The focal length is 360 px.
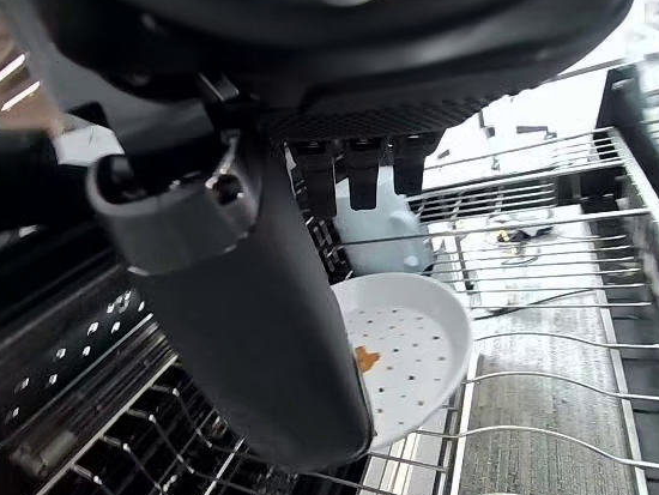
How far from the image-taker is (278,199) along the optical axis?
0.210 feet

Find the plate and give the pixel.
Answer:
[417, 355]

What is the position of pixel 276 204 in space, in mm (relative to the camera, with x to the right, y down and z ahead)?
(-9, -8, 63)

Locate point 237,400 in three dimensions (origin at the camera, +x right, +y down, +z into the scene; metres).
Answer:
(-0.019, 0.031, 0.074)

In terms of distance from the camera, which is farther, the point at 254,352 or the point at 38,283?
the point at 38,283

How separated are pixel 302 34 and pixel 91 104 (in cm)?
3.4

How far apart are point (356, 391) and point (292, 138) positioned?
0.059 meters

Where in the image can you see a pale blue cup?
(381, 228)

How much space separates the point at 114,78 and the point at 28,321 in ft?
0.484

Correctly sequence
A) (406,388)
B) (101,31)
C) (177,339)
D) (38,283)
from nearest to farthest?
(101,31)
(177,339)
(38,283)
(406,388)

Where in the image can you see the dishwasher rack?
(566, 343)

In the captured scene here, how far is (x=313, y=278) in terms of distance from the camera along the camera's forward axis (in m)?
0.071

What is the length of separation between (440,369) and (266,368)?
0.245 metres

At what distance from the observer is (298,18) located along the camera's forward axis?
0.045 metres

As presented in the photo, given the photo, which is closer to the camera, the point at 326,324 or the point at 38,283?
the point at 326,324

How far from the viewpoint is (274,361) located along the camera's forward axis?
0.232 ft

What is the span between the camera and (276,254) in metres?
0.062

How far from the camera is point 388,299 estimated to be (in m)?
0.375

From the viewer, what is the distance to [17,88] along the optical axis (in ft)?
0.658

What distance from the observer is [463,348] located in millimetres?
284
